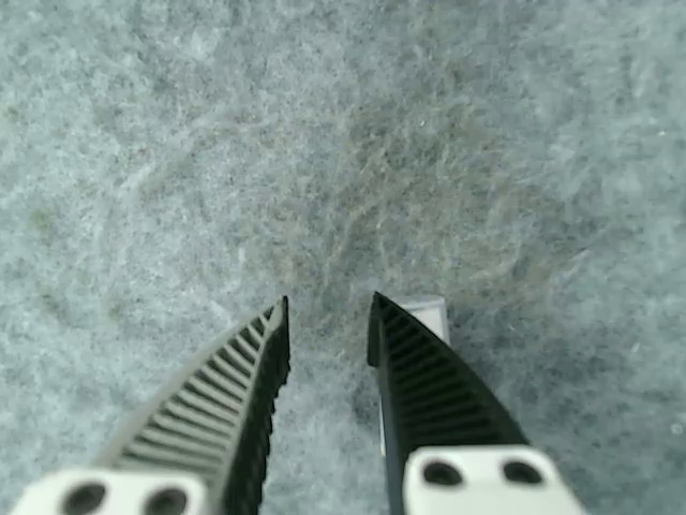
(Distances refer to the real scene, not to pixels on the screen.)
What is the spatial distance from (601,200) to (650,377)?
4.8cm

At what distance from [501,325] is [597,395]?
31 mm

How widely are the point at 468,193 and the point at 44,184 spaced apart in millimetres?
114

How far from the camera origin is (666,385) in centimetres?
12.6

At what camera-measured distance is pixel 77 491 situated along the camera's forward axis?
70 millimetres

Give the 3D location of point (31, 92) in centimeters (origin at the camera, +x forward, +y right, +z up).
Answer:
(13.1, -8.4, 4.6)

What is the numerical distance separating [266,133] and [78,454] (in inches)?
4.13

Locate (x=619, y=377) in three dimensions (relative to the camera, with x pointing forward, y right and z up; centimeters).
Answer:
(12.6, 7.2, -3.0)

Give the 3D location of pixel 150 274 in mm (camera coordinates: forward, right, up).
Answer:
(132, -52, -3)

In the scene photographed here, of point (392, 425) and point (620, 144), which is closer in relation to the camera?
point (392, 425)

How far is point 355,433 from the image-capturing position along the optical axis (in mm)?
132

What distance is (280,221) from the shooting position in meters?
0.129

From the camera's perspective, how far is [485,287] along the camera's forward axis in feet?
0.415

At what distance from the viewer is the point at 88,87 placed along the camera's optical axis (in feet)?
0.426

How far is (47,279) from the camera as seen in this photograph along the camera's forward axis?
13.5cm

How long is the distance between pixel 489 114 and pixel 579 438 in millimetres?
88

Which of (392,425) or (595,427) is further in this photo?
(595,427)

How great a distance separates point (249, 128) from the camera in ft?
0.418

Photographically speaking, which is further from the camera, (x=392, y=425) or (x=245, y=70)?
(x=245, y=70)

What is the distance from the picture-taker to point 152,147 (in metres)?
0.130

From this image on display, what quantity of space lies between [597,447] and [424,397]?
6.6 cm
